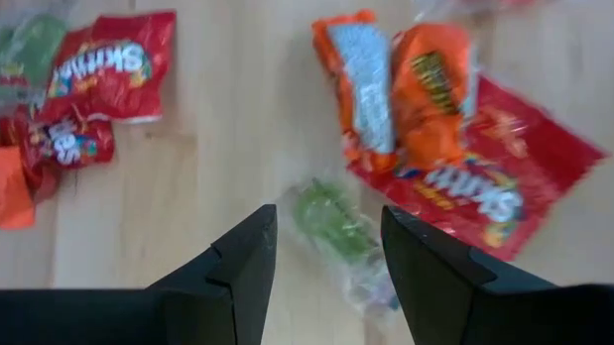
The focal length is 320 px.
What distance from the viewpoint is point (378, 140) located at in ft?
0.464

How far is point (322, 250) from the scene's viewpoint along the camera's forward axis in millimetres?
158

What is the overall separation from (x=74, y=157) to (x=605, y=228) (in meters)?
0.262

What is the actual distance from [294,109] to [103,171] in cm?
11.7

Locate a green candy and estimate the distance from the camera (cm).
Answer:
(332, 222), 15.1 cm

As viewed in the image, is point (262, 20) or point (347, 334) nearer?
point (347, 334)

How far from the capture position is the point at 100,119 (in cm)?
17.3

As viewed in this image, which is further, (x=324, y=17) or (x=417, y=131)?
(x=324, y=17)

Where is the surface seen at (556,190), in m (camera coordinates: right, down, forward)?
(0.108, 0.008, 0.137)

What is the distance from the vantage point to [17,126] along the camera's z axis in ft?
0.594

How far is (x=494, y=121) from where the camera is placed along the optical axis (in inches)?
5.64

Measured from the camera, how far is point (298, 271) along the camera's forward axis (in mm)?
161

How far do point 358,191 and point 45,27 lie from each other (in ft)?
0.704

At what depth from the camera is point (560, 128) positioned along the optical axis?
134 mm

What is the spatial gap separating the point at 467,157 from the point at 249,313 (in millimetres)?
115

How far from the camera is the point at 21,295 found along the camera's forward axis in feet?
0.117

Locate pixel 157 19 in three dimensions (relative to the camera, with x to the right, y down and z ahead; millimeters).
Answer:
(-86, -88, 183)

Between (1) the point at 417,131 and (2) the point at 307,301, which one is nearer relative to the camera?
(1) the point at 417,131
